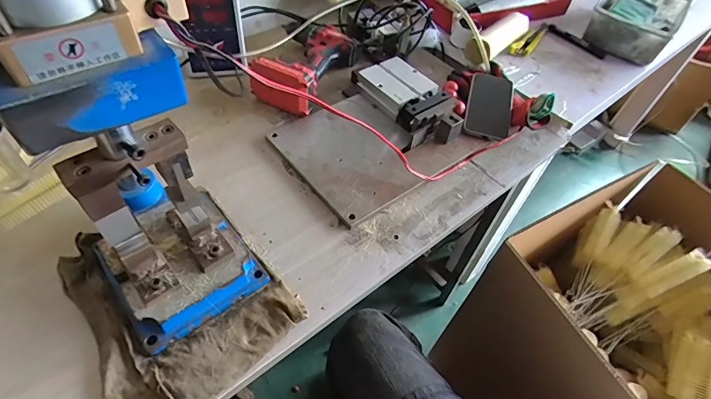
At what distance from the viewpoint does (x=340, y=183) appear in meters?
0.60

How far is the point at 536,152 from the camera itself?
704mm

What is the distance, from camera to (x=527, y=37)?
0.89 m

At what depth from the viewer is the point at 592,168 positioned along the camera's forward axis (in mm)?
1738

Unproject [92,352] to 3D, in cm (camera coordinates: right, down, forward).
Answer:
(-28.2, 16.4, 43.0)

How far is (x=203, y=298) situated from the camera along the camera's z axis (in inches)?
17.33

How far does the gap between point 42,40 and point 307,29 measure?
2.123ft

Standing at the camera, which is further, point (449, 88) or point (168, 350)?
point (449, 88)

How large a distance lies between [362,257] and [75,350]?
0.34m

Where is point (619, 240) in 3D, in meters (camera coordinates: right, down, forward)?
(0.498, 0.077, 0.757)

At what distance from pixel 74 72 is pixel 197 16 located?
49.1cm

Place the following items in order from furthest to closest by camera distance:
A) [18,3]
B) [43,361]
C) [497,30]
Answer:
1. [497,30]
2. [43,361]
3. [18,3]

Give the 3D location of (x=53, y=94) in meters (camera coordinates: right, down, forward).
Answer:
(-0.179, -0.062, 0.238)

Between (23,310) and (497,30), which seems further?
(497,30)

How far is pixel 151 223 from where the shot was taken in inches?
19.49

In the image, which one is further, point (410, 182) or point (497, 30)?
point (497, 30)

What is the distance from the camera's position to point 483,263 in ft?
4.25

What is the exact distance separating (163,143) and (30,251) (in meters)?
0.27

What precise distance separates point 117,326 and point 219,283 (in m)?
0.12

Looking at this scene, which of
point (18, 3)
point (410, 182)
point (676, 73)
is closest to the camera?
point (18, 3)

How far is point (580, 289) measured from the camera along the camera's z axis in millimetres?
759

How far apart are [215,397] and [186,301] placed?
0.340 ft

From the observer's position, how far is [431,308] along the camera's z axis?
124.0cm
